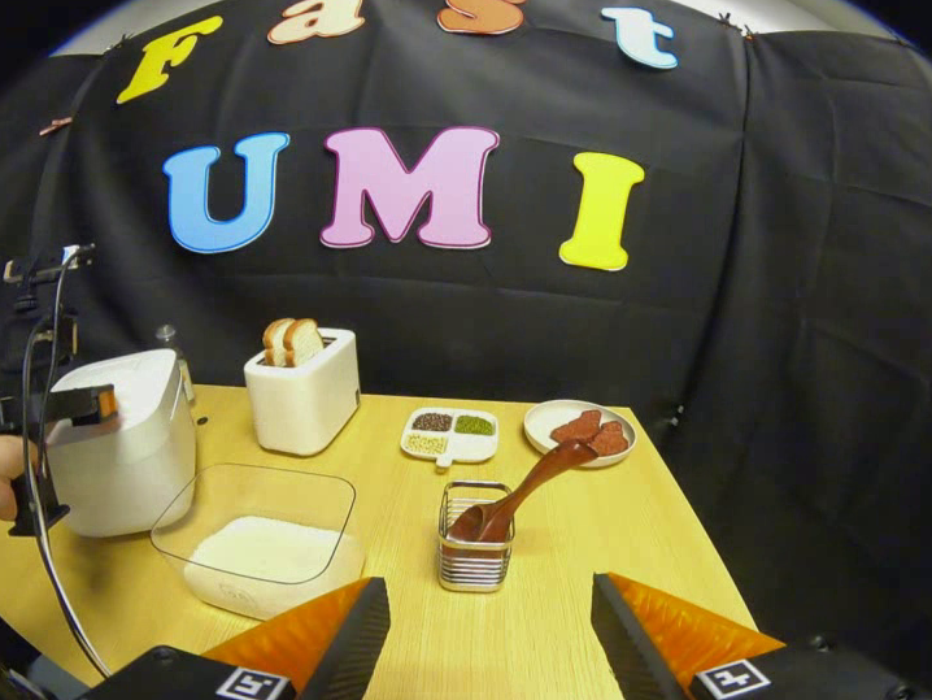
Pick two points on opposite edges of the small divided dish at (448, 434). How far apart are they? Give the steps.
Real span ≈ 16.2 cm
Opposite edges: (403, 433), (499, 441)
Span in pixels = √((499 - 403)² + (441 - 433)²) = 96 px
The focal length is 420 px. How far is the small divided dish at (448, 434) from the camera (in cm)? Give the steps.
Depth = focal length · real span / span in pixels = 420 · 16.2 / 96 = 70.9 cm
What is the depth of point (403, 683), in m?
0.297
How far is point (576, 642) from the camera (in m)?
0.353
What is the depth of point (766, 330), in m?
0.745
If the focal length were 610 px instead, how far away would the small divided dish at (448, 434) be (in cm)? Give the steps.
Depth = focal length · real span / span in pixels = 610 · 16.2 / 96 = 102.9 cm
